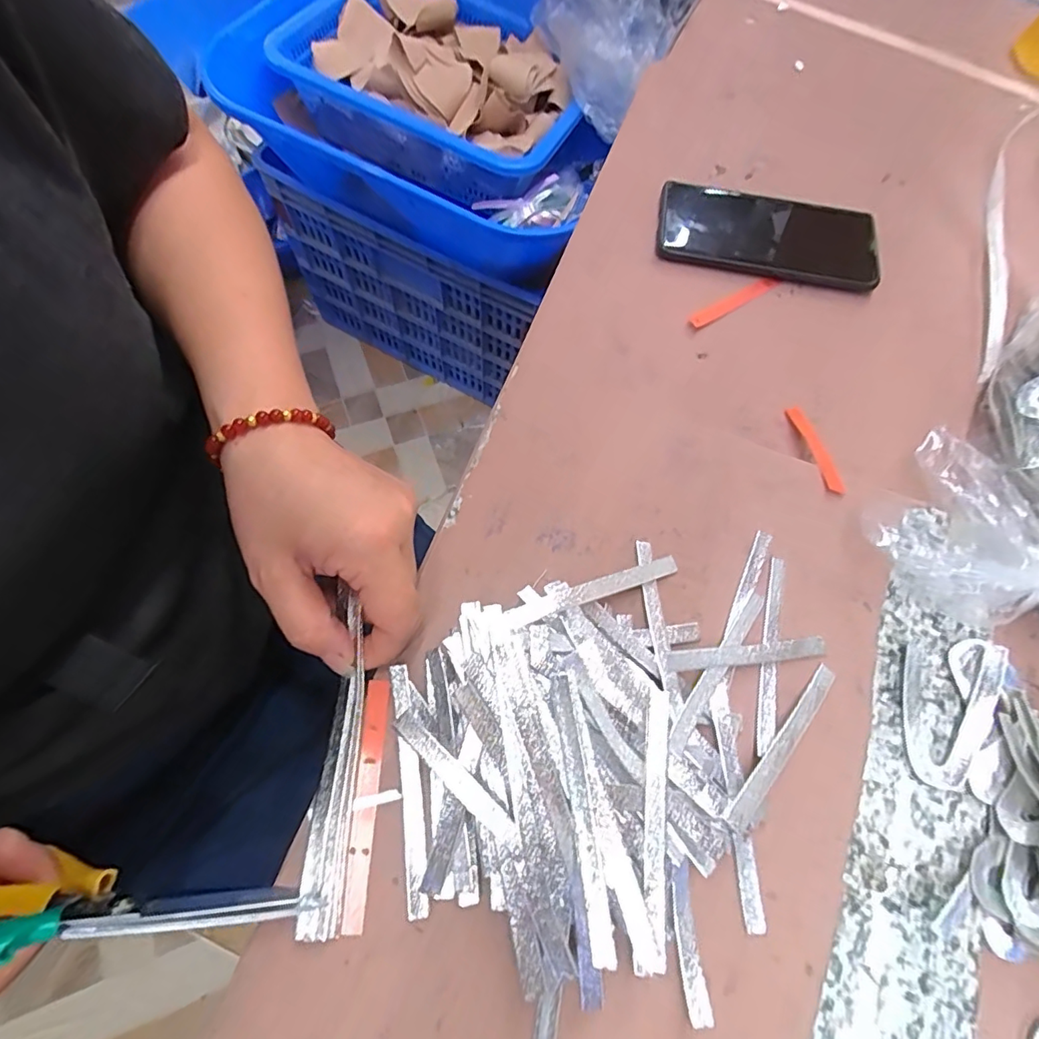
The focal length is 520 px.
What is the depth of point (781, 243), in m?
0.39
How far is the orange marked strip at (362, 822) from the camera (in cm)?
23.4
